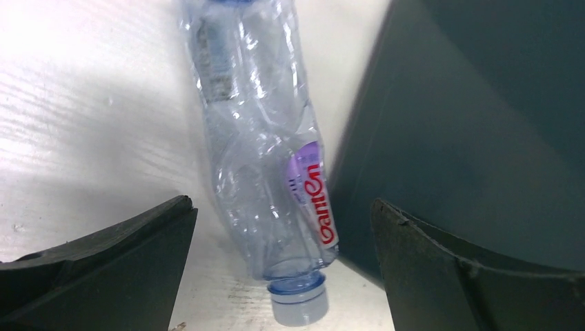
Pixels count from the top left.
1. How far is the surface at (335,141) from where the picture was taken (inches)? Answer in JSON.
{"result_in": 8.1}
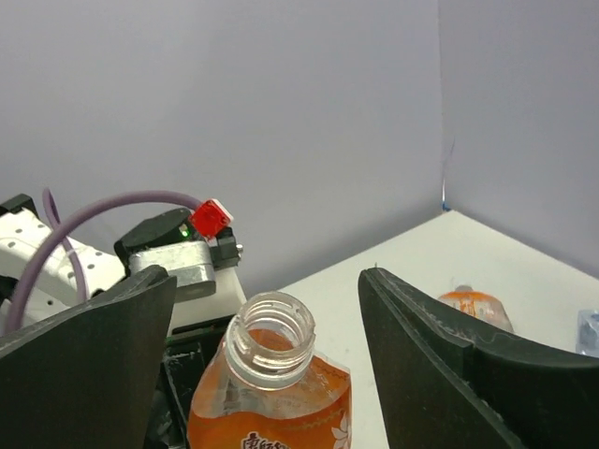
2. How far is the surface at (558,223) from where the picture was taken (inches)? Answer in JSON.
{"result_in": 31.2}
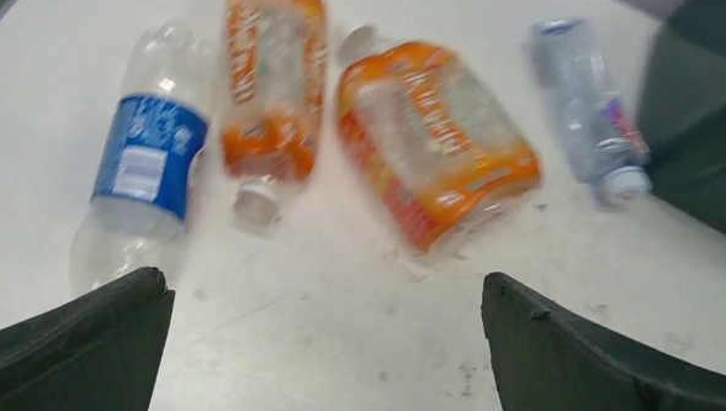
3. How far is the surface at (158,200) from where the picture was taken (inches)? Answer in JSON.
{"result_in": 12.6}
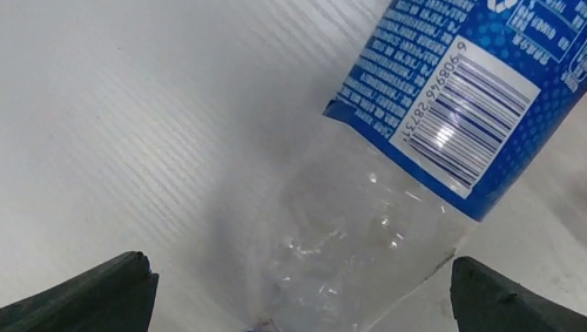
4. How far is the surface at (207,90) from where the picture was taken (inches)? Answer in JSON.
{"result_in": 7.2}
